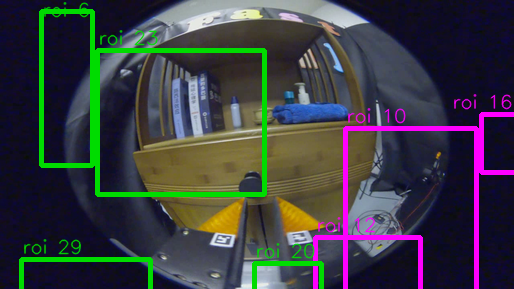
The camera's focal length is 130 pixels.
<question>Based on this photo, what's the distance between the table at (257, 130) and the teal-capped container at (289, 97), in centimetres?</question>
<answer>33.1 centimetres</answer>
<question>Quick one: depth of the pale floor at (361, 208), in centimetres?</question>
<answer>66.0 centimetres</answer>
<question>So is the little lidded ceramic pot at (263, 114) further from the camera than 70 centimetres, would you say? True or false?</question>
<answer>False</answer>
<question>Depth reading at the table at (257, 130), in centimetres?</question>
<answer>22.8 centimetres</answer>
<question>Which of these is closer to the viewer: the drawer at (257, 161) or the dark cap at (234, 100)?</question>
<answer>The drawer</answer>
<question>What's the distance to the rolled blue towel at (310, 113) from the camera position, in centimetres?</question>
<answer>26.9 centimetres</answer>
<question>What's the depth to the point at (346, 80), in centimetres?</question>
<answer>23.7 centimetres</answer>
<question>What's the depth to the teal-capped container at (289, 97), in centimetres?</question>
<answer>46.6 centimetres</answer>
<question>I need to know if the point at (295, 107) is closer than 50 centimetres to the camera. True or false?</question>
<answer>True</answer>
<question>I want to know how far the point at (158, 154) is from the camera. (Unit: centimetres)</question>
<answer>21.9 centimetres</answer>
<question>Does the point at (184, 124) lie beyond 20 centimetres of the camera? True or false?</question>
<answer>True</answer>
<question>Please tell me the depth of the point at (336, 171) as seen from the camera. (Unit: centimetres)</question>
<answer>23.3 centimetres</answer>
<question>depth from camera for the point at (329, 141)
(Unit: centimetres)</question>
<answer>22.5 centimetres</answer>
